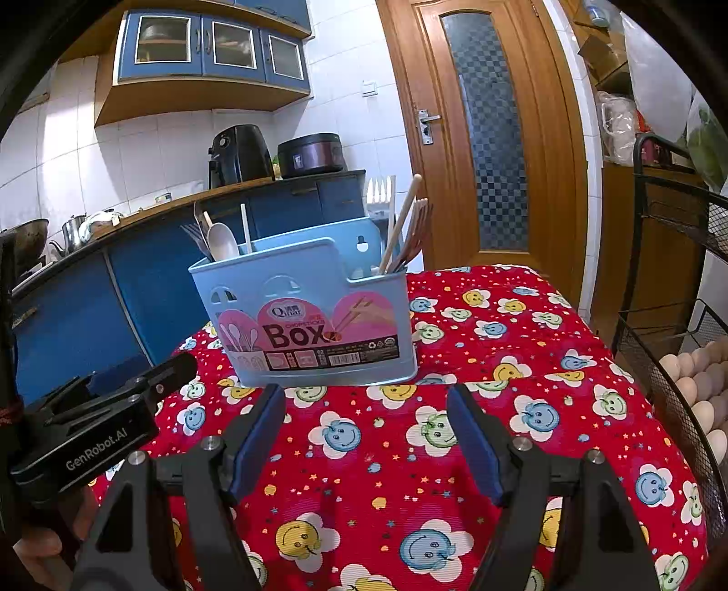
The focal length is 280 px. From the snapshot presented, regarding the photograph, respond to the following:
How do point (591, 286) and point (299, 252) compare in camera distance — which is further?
point (591, 286)

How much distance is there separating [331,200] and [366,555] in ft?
3.987

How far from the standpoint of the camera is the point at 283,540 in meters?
0.121

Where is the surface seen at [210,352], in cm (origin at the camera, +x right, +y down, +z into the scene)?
(-21.8, 5.1, 35.0)

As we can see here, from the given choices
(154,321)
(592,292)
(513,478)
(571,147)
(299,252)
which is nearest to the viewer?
(513,478)

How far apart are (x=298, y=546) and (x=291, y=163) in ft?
4.389

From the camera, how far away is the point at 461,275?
1.317 feet

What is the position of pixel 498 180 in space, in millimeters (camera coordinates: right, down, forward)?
(615, -623, 1066)

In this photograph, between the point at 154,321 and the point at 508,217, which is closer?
the point at 154,321

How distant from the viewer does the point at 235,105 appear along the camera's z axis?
40.10 inches

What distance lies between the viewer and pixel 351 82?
1071 mm

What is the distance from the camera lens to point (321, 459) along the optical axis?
0.176 meters

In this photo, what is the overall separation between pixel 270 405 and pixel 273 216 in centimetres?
87.5

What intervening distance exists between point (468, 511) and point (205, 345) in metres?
0.403

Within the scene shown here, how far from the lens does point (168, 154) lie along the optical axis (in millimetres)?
827

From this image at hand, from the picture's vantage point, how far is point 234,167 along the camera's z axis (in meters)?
0.858

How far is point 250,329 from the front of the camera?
0.753 ft

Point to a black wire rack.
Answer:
(635, 227)
